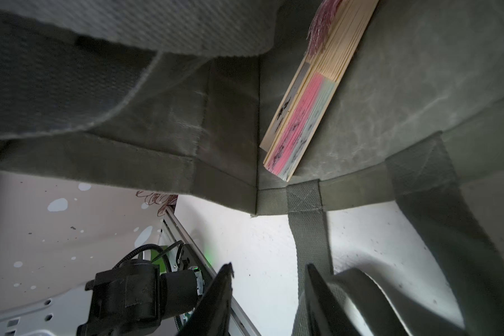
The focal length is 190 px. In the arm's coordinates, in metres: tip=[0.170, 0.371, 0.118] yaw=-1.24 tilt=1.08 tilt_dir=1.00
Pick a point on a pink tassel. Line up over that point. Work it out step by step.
Pink tassel: pixel (320, 26)
Spot straight below the gripper: (361, 257)
Offset right in the picture ≈ 0.004 m
Offset up in the picture ≈ 0.209 m
Picture right, in the arm's axes = (cos(yaw), sin(yaw)) = (cos(-1.24), sin(-1.24)) = (0.325, -0.946)
Picture up, in the arm's axes = (-sin(yaw), cos(yaw)) = (0.946, 0.325)
Move = offset right × picture right + offset up × picture up = 0.004 × (0.325, -0.946) + 0.209 × (0.946, 0.325) = (0.199, 0.064) m
Target = tip + move = (0.170, 0.371) + (0.199, 0.064) = (0.369, 0.435) m
Distance to move = √(0.199² + 0.064²) = 0.209 m
Lined up already (within 0.02 m)? 0.209 ≥ 0.02, so no
